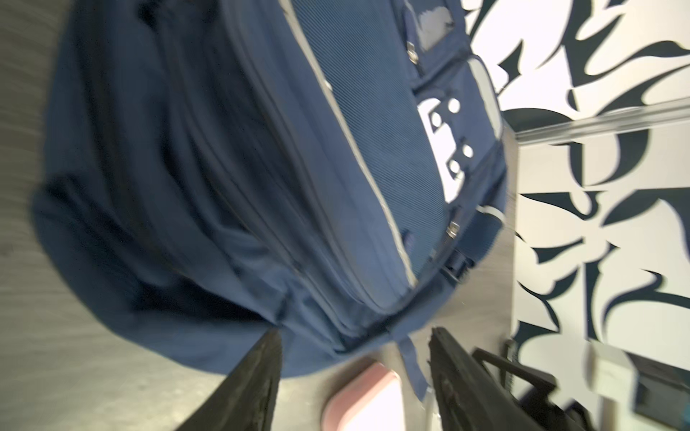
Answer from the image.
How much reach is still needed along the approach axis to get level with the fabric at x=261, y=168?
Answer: 6.7 cm
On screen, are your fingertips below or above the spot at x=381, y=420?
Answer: above
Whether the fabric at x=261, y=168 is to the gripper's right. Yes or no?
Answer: no
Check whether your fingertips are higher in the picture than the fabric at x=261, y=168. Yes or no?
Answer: no
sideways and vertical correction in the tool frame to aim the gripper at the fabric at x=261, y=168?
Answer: 5.0 cm to the left, then 4.6 cm up
